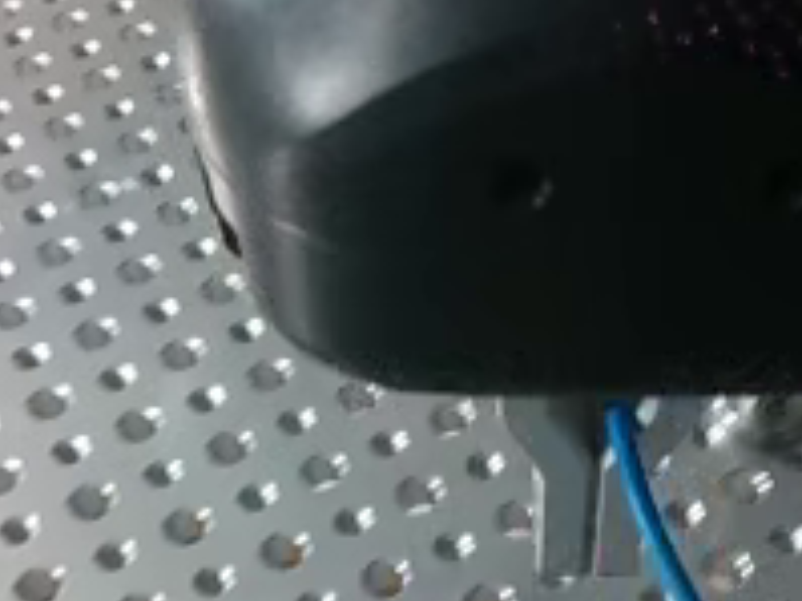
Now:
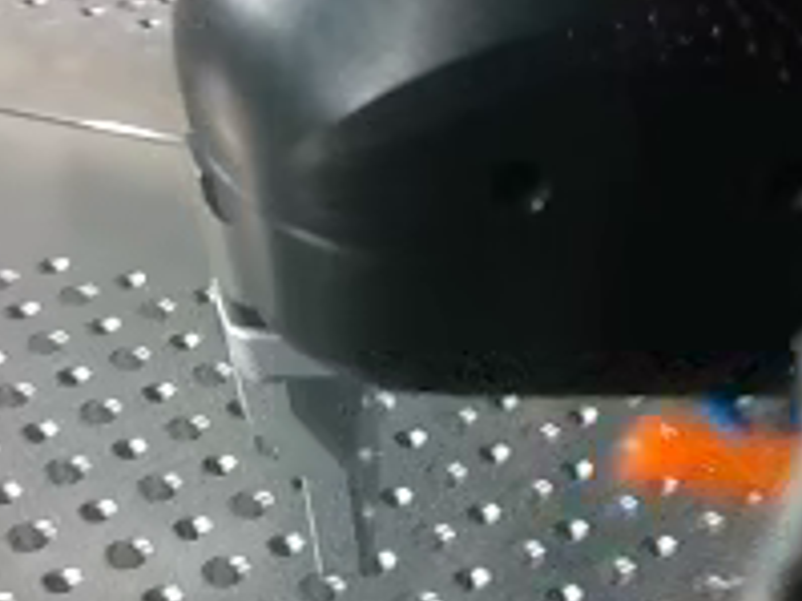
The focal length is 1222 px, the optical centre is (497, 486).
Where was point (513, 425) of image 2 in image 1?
out of view
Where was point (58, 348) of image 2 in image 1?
out of view
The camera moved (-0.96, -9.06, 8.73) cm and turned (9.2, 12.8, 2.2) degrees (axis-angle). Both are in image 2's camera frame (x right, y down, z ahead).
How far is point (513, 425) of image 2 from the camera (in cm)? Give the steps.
Match in image 1: out of view, so can't triangulate
Estimated depth ≈ 29.4 cm
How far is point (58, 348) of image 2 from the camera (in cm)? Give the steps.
Match in image 1: out of view, so can't triangulate
Estimated depth ≈ 29.5 cm
